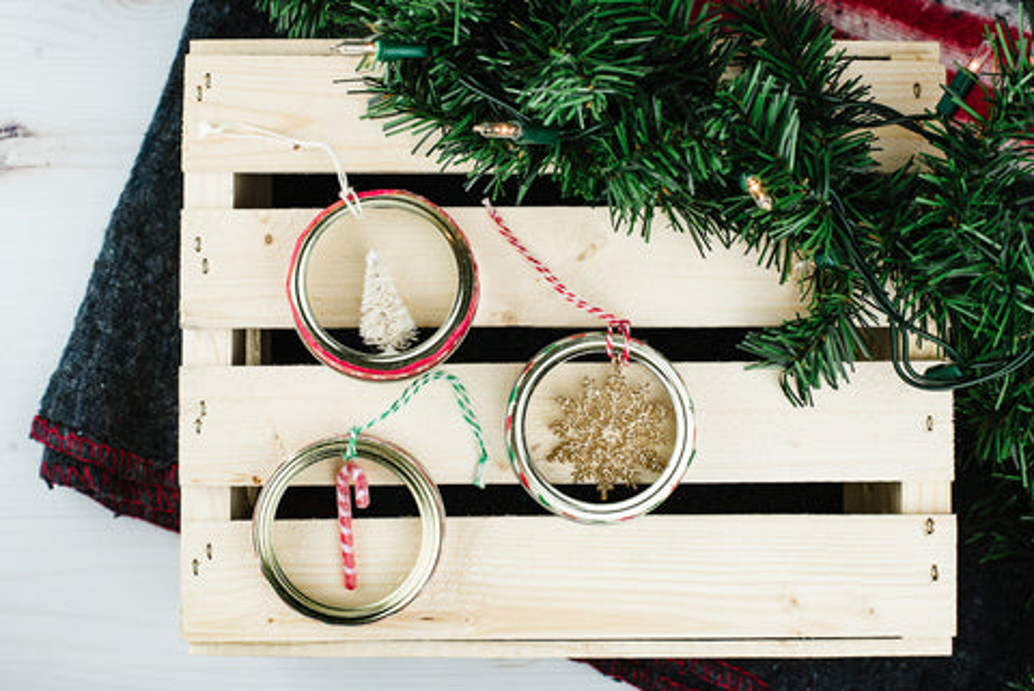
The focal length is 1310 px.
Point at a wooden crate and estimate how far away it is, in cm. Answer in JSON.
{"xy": [543, 558], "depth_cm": 51.5}
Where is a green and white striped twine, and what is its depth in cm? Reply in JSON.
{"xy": [416, 390], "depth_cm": 51.5}
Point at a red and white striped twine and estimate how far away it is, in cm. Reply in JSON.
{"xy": [565, 289], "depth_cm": 51.3}
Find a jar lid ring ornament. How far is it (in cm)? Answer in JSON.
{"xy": [623, 360], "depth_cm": 51.1}
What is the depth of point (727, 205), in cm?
48.3
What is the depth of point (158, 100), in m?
0.642
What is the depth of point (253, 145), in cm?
52.0
